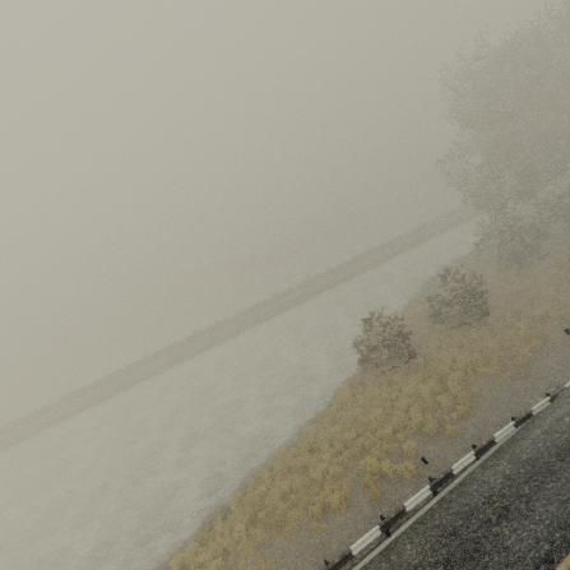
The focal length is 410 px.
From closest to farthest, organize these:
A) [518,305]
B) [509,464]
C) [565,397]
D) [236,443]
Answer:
[509,464] < [565,397] < [236,443] < [518,305]

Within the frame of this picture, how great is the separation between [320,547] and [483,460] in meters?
5.90

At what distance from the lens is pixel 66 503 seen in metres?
21.0

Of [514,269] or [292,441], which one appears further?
[514,269]

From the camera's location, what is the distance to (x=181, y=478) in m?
19.2

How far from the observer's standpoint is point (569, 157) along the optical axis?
90.3ft

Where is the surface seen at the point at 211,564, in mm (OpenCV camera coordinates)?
(-2407, 9127, 12599)

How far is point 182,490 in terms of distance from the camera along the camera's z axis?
1819cm

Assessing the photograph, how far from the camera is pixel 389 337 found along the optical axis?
69.2 ft

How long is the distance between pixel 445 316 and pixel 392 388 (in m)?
7.58

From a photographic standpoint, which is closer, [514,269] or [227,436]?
[227,436]

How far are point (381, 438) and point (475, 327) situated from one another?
402 inches

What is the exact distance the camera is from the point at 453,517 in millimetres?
11115

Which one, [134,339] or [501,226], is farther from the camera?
[134,339]

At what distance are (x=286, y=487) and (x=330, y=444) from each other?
9.43ft

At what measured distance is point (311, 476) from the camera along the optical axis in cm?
1504

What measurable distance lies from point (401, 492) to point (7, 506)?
2373 centimetres

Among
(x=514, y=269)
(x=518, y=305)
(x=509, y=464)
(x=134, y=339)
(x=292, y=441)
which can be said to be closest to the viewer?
(x=509, y=464)

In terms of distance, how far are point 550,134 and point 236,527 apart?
32.9 m
